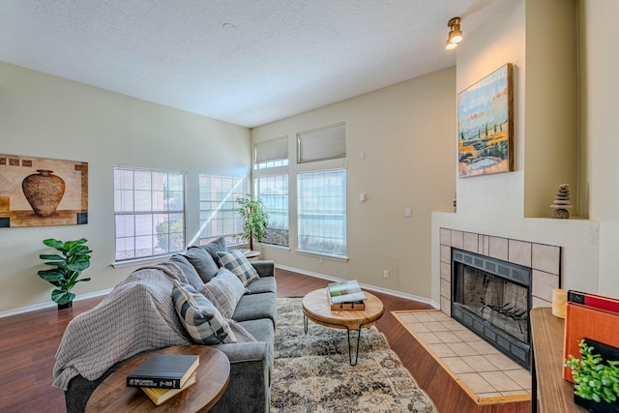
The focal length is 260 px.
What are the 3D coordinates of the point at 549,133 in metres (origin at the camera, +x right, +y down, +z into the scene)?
(1.96, -0.59, 2.13)

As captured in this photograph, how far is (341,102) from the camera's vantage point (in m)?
4.36

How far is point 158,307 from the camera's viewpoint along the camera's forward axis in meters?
1.40

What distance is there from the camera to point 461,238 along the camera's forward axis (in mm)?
2854

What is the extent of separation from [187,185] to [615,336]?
17.0 feet

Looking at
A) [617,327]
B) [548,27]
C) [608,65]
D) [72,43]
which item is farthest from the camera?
[72,43]

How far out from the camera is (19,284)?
3.23m

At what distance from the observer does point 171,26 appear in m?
2.48

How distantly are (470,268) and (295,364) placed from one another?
2.10m

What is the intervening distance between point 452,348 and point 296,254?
3.16 m

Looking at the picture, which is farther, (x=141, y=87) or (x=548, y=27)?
(x=141, y=87)

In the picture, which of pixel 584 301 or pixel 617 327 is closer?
pixel 617 327

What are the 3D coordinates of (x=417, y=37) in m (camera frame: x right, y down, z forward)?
(1.10, -1.72, 2.67)

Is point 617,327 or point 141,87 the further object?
point 141,87

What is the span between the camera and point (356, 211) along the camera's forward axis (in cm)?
421

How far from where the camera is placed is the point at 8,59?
3.06 m

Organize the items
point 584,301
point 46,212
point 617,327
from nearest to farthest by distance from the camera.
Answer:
point 617,327
point 584,301
point 46,212

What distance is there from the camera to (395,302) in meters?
3.52

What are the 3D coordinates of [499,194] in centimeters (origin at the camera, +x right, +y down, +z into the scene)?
(172, -10, 237)

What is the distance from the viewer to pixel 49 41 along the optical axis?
8.82 feet

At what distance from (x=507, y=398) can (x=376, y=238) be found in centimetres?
236

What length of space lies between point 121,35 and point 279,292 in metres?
3.56

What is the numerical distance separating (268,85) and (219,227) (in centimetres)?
296
